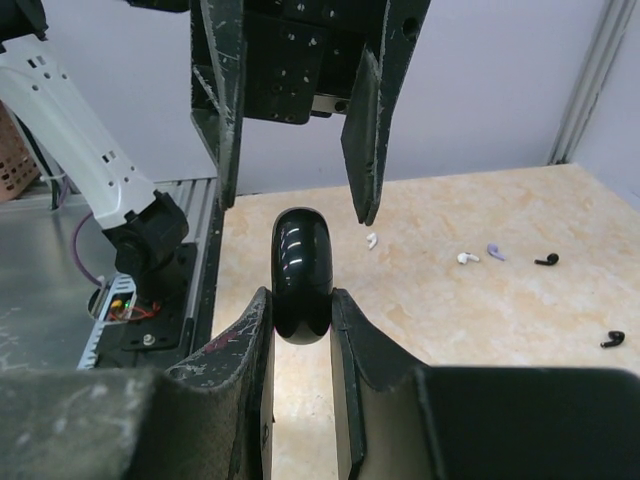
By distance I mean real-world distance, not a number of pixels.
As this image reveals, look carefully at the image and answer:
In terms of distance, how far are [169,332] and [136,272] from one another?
0.281 ft

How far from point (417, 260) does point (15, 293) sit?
1.939ft

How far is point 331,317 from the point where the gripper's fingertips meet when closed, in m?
0.019

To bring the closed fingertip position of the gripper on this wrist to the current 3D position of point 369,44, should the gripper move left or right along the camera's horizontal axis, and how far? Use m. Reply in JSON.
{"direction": "right", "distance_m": 0.025}

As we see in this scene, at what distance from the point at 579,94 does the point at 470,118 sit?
20.8cm

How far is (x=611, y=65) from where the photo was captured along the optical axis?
2.295ft

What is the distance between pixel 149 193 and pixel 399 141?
0.505 m

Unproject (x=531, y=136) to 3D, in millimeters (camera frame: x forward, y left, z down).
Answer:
(807, -440, -222)

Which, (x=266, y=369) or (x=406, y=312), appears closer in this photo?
(x=266, y=369)

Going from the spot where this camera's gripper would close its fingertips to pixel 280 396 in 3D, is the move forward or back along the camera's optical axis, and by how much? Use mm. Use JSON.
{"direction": "forward", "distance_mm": 284}

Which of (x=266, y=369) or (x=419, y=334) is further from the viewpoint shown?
(x=419, y=334)

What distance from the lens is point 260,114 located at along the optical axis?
0.201 metres

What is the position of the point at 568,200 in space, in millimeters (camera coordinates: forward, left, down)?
(687, -440, -76)

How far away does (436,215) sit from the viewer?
67.1 cm

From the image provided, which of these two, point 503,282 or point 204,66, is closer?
point 204,66

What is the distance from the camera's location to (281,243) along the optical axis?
128 mm

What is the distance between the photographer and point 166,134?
2.400ft

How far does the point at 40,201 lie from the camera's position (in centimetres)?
74.7

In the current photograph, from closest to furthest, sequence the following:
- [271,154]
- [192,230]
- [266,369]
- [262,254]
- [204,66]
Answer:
1. [266,369]
2. [204,66]
3. [262,254]
4. [192,230]
5. [271,154]

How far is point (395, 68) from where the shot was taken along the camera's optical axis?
157 mm

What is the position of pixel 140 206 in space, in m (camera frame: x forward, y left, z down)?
(0.452, 0.208, -0.043)

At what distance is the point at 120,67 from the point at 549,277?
0.749 m

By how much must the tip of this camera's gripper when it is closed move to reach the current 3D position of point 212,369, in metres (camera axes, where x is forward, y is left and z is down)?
(-0.073, 0.017, 0.004)

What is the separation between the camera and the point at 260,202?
0.725 m

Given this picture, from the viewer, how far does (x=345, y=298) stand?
0.131m

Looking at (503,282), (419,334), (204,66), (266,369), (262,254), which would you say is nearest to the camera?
(266,369)

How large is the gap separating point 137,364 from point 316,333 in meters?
0.415
